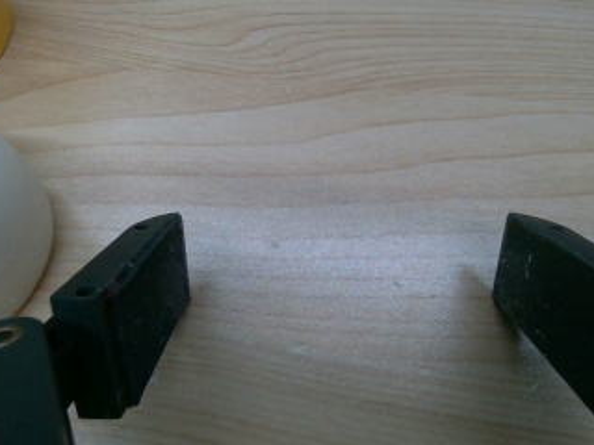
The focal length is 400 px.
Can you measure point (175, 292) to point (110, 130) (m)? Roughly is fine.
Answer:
I'd say 0.07 m.
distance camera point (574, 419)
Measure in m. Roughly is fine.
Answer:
The depth is 0.09 m.
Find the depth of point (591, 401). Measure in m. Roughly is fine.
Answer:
0.06 m, roughly.
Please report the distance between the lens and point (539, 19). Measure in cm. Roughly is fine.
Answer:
Estimated at 15 cm.
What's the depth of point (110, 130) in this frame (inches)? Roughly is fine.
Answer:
Estimated at 5 in.
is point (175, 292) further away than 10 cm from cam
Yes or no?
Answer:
No
